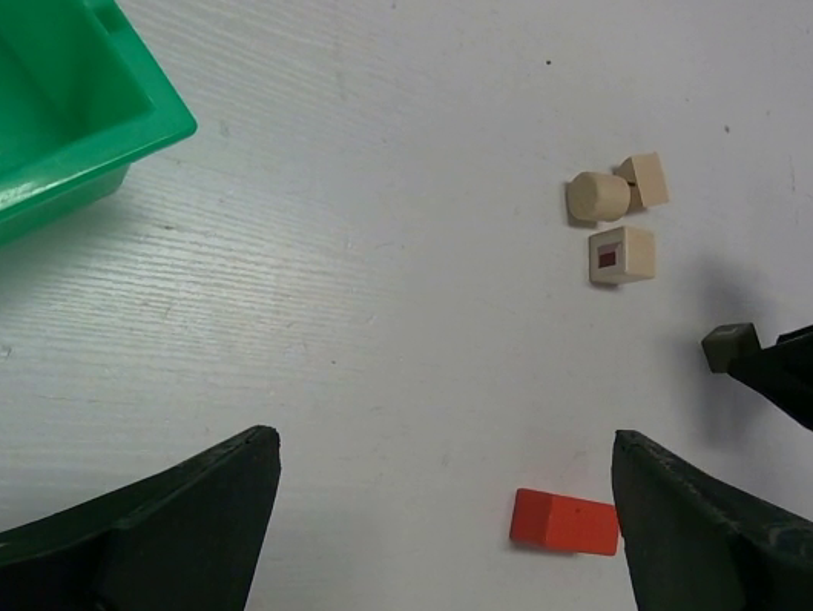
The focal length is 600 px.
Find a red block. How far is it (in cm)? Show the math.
Pixel: (548, 521)
Opposite edges: (561, 550), (571, 497)
Span in pixels = √((571 − 561)² + (550 − 497)²) = 54 px
Physical span ≈ 2.9 cm
Depth = focal length × physical span ÷ span in pixels = 600 × 2.9 ÷ 54 = 32.2 cm
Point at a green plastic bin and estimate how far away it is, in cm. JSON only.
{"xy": [82, 103], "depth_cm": 20.6}
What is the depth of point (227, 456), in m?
0.120
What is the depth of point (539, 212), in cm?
36.8
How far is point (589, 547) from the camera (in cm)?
34.5
